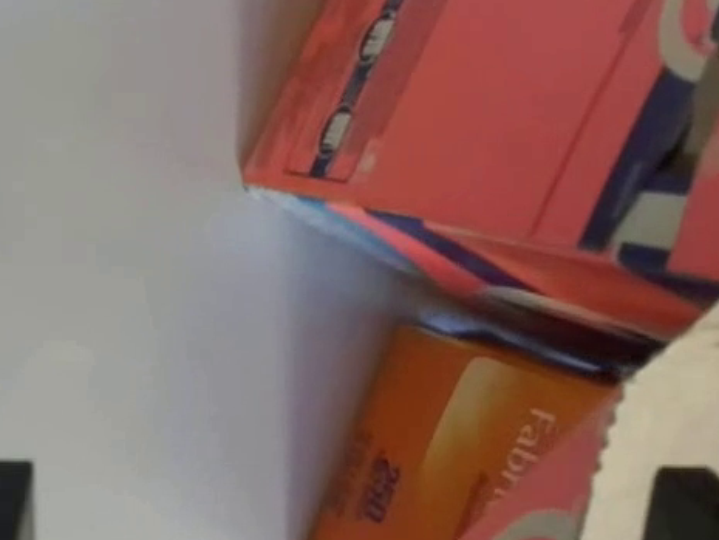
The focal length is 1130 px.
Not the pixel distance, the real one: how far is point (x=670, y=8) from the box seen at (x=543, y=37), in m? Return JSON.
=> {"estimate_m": 0.036}
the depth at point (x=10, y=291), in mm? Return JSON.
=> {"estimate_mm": 339}
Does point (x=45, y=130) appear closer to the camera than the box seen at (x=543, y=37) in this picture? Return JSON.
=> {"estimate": false}
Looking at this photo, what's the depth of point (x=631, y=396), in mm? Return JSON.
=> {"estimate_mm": 189}
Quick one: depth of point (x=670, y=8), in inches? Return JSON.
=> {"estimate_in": 9.2}
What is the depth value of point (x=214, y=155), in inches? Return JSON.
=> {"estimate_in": 14.4}
